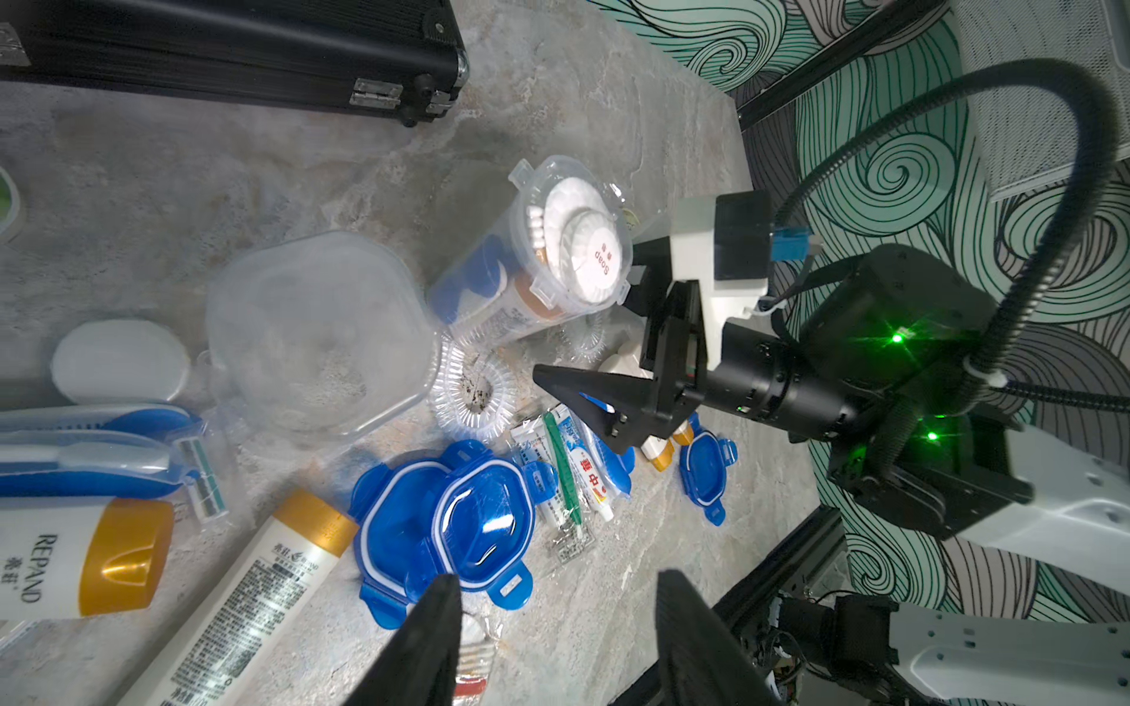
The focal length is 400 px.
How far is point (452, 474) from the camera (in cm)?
27.7
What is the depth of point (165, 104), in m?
0.22
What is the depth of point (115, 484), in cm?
16.2
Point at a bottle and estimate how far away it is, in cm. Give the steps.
Location: (202, 670)
Edges: (210, 592), (273, 644)
Span in pixels = √((273 − 210)² + (644 − 592)²) = 82 px
Physical span ≈ 3.9 cm
Depth = focal length × physical span / span in pixels = 400 × 3.9 / 82 = 19.0 cm
